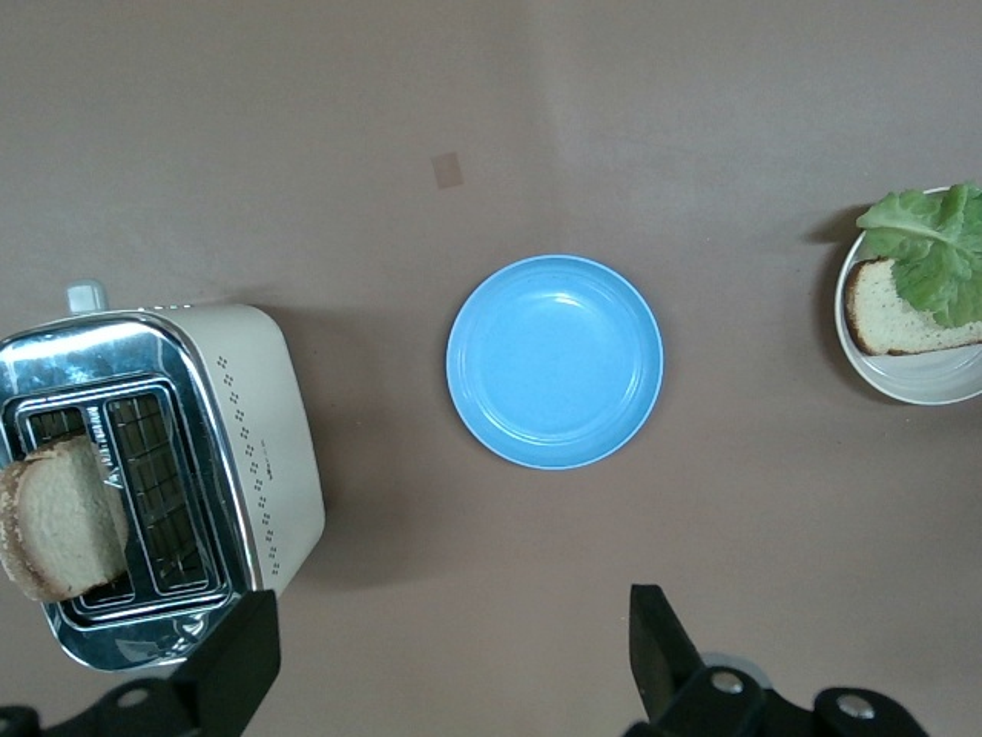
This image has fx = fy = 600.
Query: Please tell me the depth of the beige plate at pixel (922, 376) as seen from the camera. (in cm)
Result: around 56.0 centimetres
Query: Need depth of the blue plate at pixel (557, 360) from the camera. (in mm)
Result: around 559 millimetres
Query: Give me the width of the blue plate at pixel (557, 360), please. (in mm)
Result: around 200 millimetres
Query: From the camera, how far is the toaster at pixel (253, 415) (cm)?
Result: around 44.3 centimetres
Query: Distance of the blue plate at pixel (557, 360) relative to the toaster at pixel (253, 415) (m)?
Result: around 0.269 metres
